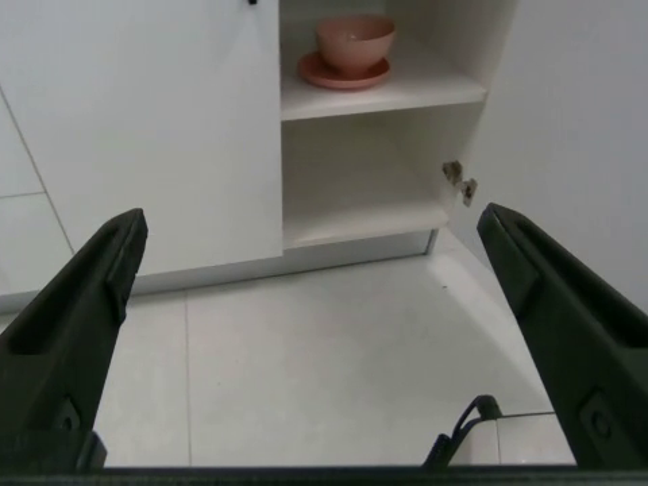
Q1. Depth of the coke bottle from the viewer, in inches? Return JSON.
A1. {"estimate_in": null}

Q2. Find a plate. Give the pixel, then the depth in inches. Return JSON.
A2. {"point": [343, 74], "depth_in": 31.7}

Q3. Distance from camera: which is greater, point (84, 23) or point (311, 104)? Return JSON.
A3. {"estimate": "point (311, 104)"}

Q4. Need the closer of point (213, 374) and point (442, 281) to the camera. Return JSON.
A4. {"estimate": "point (213, 374)"}

